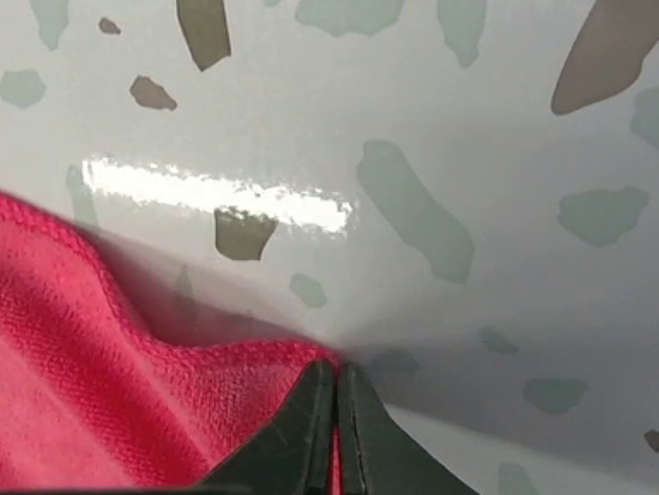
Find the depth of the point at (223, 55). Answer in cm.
13 centimeters
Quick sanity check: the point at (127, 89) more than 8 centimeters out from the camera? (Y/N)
Y
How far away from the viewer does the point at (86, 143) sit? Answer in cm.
16 centimeters
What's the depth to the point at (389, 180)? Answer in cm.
13 centimeters
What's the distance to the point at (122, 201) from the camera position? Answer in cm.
16 centimeters
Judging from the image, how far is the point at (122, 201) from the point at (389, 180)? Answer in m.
0.07 meters
